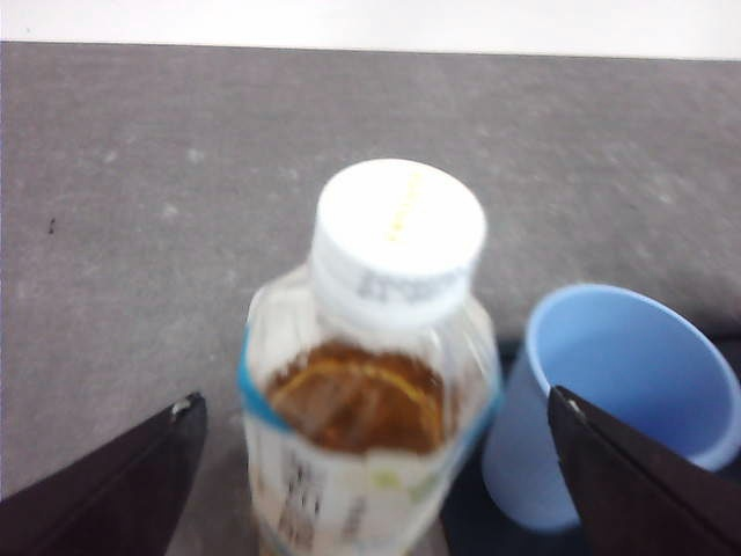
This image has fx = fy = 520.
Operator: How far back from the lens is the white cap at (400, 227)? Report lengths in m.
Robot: Approx. 0.103 meters.
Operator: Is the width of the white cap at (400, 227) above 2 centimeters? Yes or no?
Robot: Yes.
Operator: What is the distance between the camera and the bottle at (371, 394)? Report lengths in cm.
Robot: Approx. 11.6 centimeters.
